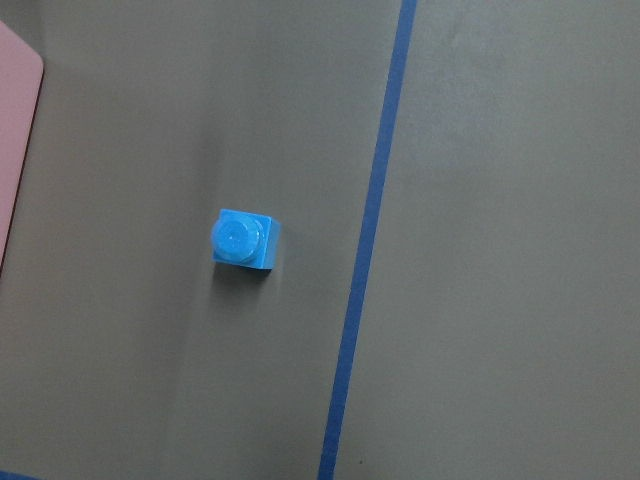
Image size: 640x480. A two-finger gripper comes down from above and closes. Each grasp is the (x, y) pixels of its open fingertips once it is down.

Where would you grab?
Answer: [[206, 235], [289, 245]]

